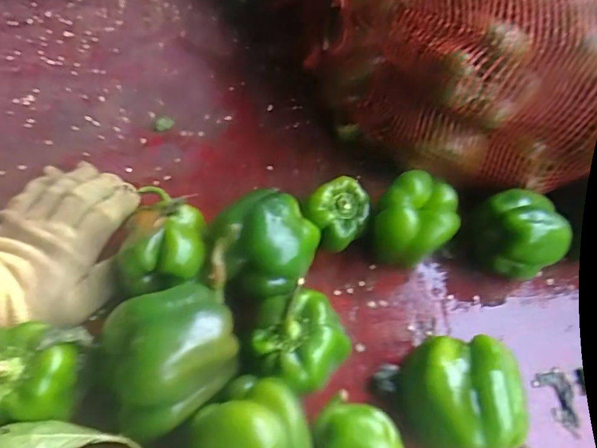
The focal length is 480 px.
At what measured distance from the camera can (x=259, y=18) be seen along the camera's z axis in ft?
2.026

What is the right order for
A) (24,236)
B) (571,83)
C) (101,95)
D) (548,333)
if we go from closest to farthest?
(24,236)
(571,83)
(548,333)
(101,95)

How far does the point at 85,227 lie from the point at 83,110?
273mm

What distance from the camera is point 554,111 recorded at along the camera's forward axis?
0.426m

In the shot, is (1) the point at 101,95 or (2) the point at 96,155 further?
(1) the point at 101,95

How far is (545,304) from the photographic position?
47.3 centimetres

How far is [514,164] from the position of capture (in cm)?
46.9

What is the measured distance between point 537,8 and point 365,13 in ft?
0.493

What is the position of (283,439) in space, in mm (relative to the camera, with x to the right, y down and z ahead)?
(-10, 145, 320)

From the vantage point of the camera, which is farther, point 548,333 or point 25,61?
point 25,61

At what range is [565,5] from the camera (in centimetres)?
40.2

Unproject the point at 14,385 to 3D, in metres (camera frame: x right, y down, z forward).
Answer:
(-0.183, 0.104, 0.307)

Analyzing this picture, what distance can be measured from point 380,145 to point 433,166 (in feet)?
0.194

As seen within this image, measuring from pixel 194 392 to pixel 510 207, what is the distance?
1.048ft

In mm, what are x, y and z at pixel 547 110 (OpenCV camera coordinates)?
(223, -102, 426)

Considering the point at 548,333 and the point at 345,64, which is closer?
the point at 548,333

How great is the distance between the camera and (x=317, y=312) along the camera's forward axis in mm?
357

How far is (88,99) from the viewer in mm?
590

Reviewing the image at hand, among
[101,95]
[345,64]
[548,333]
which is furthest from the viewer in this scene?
[101,95]

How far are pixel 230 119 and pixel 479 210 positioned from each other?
0.285m

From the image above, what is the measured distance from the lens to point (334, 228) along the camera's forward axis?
42.9 cm

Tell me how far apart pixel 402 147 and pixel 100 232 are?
297mm

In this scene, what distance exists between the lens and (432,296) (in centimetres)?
46.6
